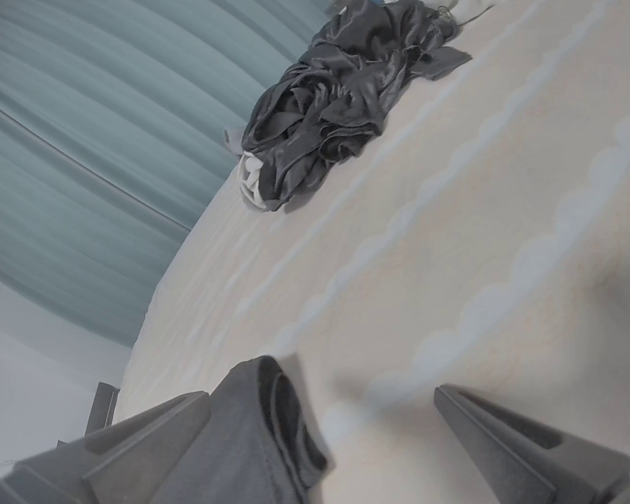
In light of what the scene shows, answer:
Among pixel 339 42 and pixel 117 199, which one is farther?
pixel 117 199

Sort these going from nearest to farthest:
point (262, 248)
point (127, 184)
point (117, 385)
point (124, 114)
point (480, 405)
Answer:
point (480, 405), point (262, 248), point (124, 114), point (127, 184), point (117, 385)

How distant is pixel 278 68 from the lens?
1.17m

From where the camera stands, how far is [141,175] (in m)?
1.31

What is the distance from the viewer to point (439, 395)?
0.08 meters

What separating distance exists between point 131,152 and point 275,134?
58.85 inches

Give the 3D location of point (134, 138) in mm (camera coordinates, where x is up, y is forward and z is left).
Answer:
(677, 1188, 1045)

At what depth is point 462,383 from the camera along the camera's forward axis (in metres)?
0.08

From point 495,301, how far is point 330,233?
5.26 inches

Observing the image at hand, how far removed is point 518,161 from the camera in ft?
0.33

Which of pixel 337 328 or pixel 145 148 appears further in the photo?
pixel 145 148

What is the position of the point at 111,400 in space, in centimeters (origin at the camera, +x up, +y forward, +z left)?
(-131.5, 161.4, 186.9)

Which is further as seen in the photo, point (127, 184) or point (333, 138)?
point (127, 184)

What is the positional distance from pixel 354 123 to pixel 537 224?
185mm

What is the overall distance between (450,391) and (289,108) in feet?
1.00

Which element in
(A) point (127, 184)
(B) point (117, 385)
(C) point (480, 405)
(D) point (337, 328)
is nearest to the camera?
(C) point (480, 405)

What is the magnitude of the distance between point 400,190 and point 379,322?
0.296 feet

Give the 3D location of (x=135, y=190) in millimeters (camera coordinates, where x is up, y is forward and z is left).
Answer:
(405, 1349, 1136)

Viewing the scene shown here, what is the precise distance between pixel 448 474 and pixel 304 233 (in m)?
0.20

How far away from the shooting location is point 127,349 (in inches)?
80.99

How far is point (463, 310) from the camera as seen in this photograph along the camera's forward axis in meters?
0.09

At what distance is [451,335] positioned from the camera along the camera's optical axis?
0.297 ft

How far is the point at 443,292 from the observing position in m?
0.10
